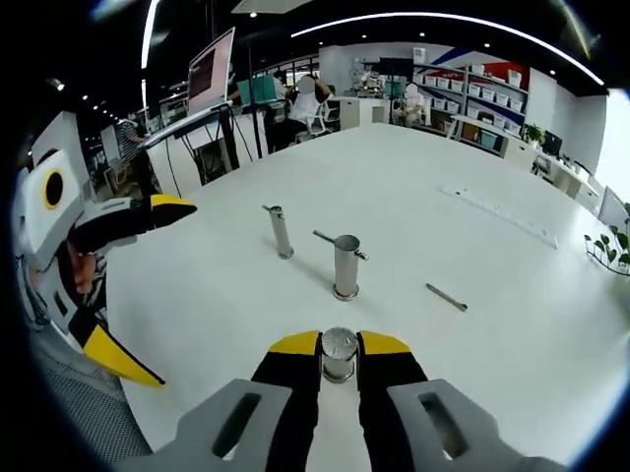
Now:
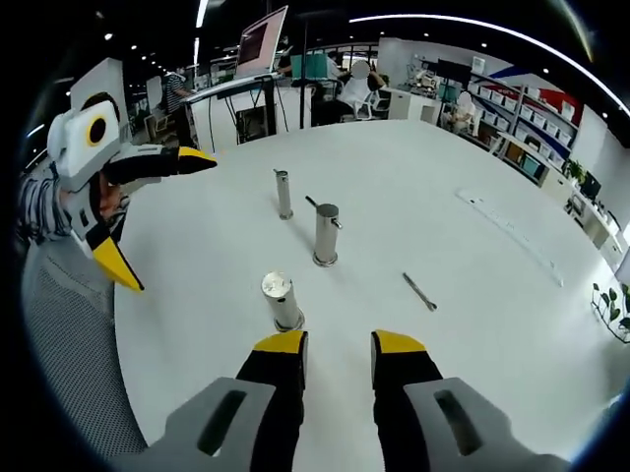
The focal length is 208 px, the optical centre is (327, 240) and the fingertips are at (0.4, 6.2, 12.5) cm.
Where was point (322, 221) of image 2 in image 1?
[342, 255]
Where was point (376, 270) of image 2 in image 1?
[399, 289]
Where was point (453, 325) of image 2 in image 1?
[485, 319]
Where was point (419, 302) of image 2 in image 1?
[449, 307]
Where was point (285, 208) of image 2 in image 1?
[285, 246]
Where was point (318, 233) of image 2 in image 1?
[338, 268]
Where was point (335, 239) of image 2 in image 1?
[356, 271]
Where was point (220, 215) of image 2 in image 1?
[213, 268]
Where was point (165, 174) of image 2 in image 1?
[141, 231]
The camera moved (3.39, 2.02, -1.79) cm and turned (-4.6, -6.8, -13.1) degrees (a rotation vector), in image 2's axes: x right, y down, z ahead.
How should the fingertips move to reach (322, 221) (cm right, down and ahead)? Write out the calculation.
Match in image 1: (342, 255)
Lens distortion: small
Without the rotation = (342, 255) rotated by (4.6, 6.8, 13.1) degrees = (365, 244)
Disparity in x = 365 - 322 = 43 px
Pixels from centre = 365 - 327 = 38 px
Depth = (focal length * move right - pixels from centre * move ahead) / disparity = (208 * 3.39 - 38 * (-1.79)) / 43 = (705.12 - (-68.02)) / 43 = 773.14 / 43 = 18.0 cm
Right of the camera = (x - centre x) * depth / focal length = (322 - 327) * 18.0 / 208 = -0.4 cm
Down from the camera = (y - centre y) * depth / focal length = (221 - 240) * 18.0 / 208 = -1.6 cm
Offset = (right, down, depth) - fingertips = (-0.4, -1.6, 18.0) - (0.4, 6.2, 12.5) = (-0.8, -7.8, 5.5) cm
Would the fingertips close on that exact spot? no
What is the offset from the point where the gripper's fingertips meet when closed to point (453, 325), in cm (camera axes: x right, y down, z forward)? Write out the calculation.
Match in image 1: (485, 319)
Lens distortion: too large to triangulate
Estimated depth ≈ 16.6 cm
Right of the camera ≈ 12.4 cm
Down from the camera ≈ 8.5 cm
Offset = (right, down, depth) - fingertips = (12.4, 8.5, 16.6) - (0.4, 6.2, 12.5) = (12.0, 2.3, 4.1) cm
Would the fingertips close on that exact spot? no
